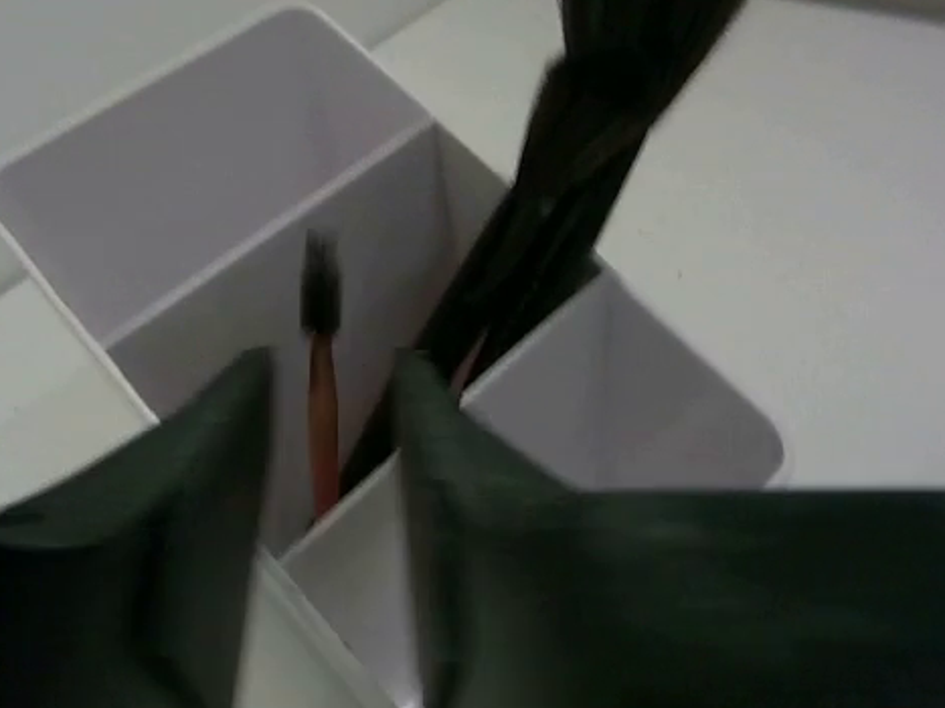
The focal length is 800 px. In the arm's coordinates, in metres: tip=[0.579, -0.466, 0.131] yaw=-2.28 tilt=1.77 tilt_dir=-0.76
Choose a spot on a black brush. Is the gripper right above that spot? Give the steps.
Black brush: at (318, 280)
Going straight down, the gripper lands at: (371, 467)
Offset right in the picture ≈ -0.006 m
Offset up in the picture ≈ 0.034 m
Picture right, in the arm's axes = (cos(yaw), sin(yaw)) = (cos(-2.28), sin(-2.28)) = (-0.651, -0.759)
Picture up, in the arm's axes = (-sin(yaw), cos(yaw)) = (0.759, -0.651)
Move = offset right × picture right + offset up × picture up = -0.006 × (-0.651, -0.759) + 0.034 × (0.759, -0.651) = (0.030, -0.018) m
New position = tip + move = (0.579, -0.466) + (0.030, -0.018) = (0.609, -0.484) m
Length of the move = √(0.030² + (-0.018)²) = 0.035 m
Lined up (within 0.02 m)? 0.035 ≥ 0.02, so no
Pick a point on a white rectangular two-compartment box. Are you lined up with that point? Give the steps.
White rectangular two-compartment box: at (162, 213)
Going straight down, the gripper lands at: (371, 467)
Offset right in the picture ≈ -0.047 m
Offset up in the picture ≈ 0.065 m
Picture right, in the arm's axes = (cos(yaw), sin(yaw)) = (cos(-2.28), sin(-2.28)) = (-0.651, -0.759)
Picture up, in the arm's axes = (-sin(yaw), cos(yaw)) = (0.759, -0.651)
Move = offset right × picture right + offset up × picture up = -0.047 × (-0.651, -0.759) + 0.065 × (0.759, -0.651) = (0.080, -0.007) m
New position = tip + move = (0.579, -0.466) + (0.080, -0.007) = (0.659, -0.473) m
Length of the move = √(0.080² + (-0.007)²) = 0.080 m
Lined up (within 0.02 m)? 0.080 ≥ 0.02, so no
